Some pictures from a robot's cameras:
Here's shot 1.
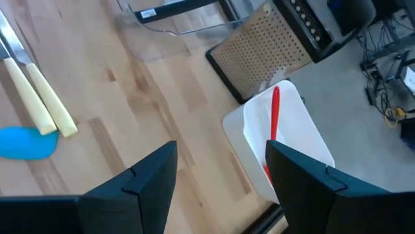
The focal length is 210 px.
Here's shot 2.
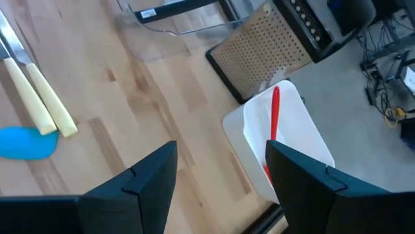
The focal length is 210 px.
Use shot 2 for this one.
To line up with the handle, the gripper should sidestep left.
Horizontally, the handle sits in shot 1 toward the left.
